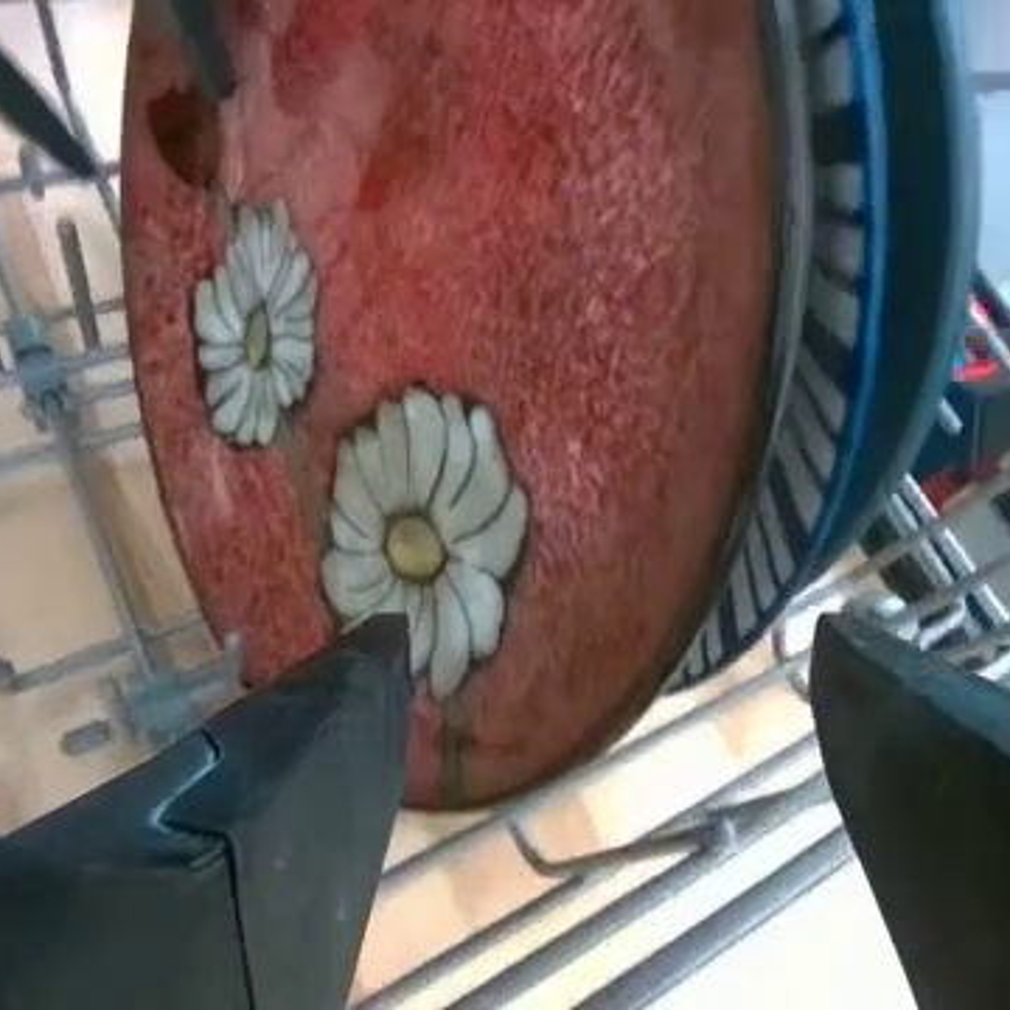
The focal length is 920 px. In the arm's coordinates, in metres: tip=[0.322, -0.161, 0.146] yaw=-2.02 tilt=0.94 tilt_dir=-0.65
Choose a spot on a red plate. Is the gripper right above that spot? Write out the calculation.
Red plate: pixel (483, 158)
Where the gripper would land: (522, 787)
Error right in the picture: about -0.023 m
Error up in the picture: about 0.093 m
Picture right, in the arm's axes = (cos(yaw), sin(yaw)) = (cos(-2.02), sin(-2.02)) = (-0.434, -0.901)
Picture up, in the arm's axes = (-sin(yaw), cos(yaw)) = (0.901, -0.434)
Move = error right * picture right + error up * picture up = -0.023 * (-0.434, -0.901) + 0.093 * (0.901, -0.434) = (0.094, -0.020) m
Goal = tip + move = (0.322, -0.161) + (0.094, -0.020) = (0.416, -0.181) m
Distance to move = sqrt(0.094^2 + (-0.020)^2) = 0.096 m
Lined up (within 0.02 m)? 0.096 >= 0.02, so no
